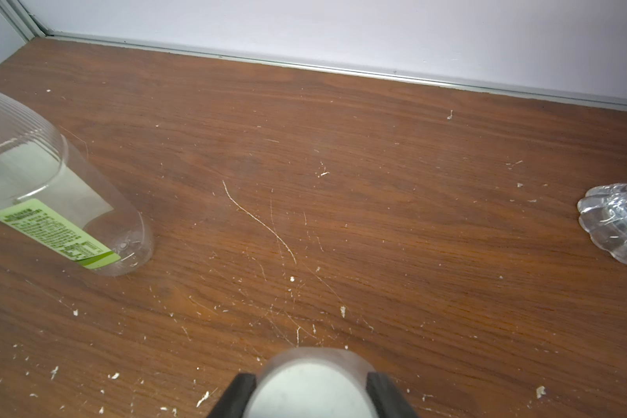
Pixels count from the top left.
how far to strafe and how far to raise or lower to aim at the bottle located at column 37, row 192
Left by 18.4 cm and up by 3.2 cm.
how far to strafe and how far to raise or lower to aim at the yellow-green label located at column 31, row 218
Left by 19.5 cm and up by 1.4 cm.
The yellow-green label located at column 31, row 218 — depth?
Approx. 19.0 cm.
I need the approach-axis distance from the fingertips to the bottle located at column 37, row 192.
Approx. 11.2 cm.
